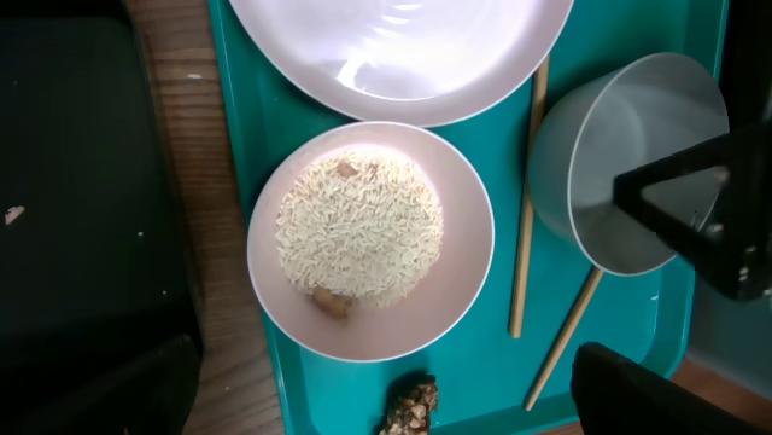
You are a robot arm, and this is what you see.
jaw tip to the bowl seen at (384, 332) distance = 0.12 m
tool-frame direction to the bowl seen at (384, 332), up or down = down
